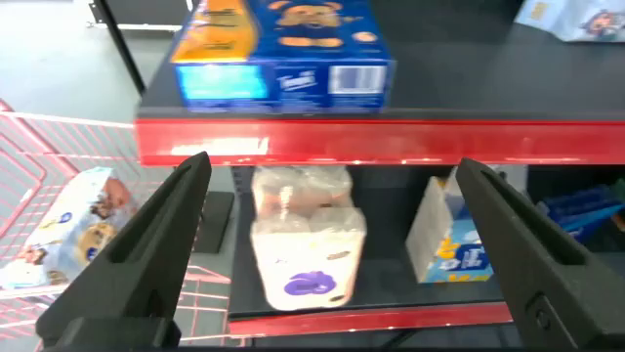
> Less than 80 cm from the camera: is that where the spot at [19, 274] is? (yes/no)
Yes.
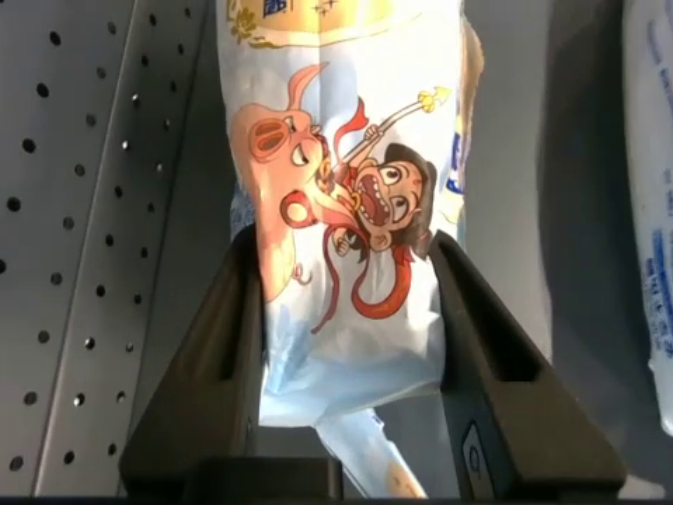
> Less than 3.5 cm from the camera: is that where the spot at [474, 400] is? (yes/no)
No.
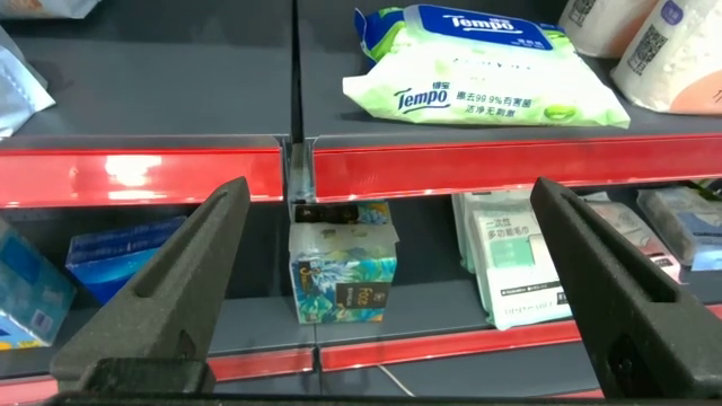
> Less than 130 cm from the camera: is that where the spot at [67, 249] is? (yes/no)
Yes.
